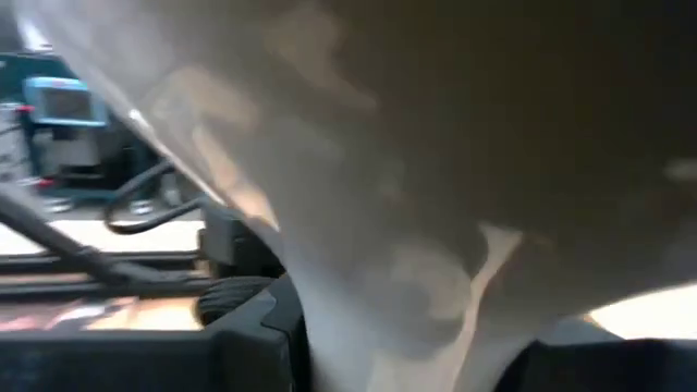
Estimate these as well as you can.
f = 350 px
Which has the larger depth value, the surface at (102, 158) or the surface at (94, 236)?
the surface at (102, 158)
Let me know the depth of the surface at (63, 97). In inches, please.
69.4 inches
Is the separation between the surface at (166, 266) and the camera under 40 inches? (Y/N)
Y
What distance separates the surface at (147, 311) from the camera (inches)?
15.1 inches
What's the distance to the surface at (89, 154) from the camera position (inches)?
78.1 inches
Estimate how far from the lens the surface at (164, 269) is. In inches, please.
16.8 inches
